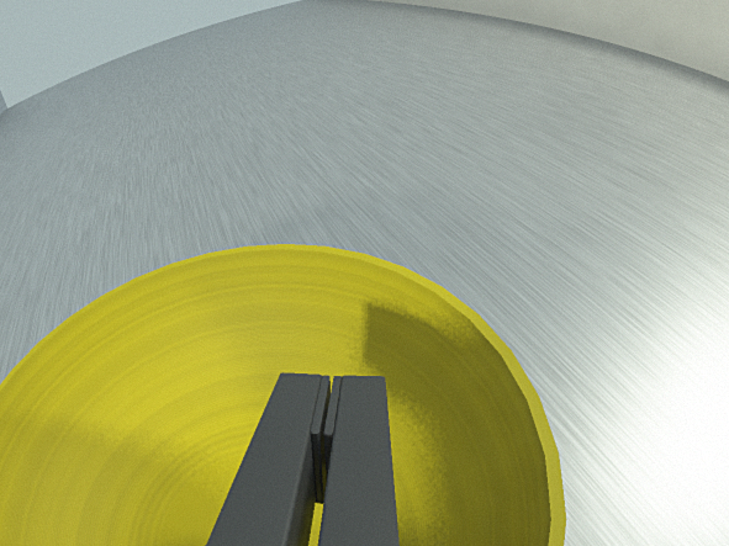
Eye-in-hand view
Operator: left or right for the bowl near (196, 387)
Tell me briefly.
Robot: Left, I think.
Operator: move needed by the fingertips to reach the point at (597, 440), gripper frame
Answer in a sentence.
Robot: Move 8.6cm right, 3.5cm down and 2.6cm forward.
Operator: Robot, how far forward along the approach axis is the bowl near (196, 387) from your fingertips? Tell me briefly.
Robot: The bowl near (196, 387): 5.0cm.
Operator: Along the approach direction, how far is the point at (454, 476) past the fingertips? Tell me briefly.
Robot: 0.6cm along the approach axis.
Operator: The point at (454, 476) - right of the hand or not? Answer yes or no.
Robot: yes
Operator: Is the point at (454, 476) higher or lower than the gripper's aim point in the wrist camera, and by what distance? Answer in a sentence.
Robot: Move 2.8cm down.
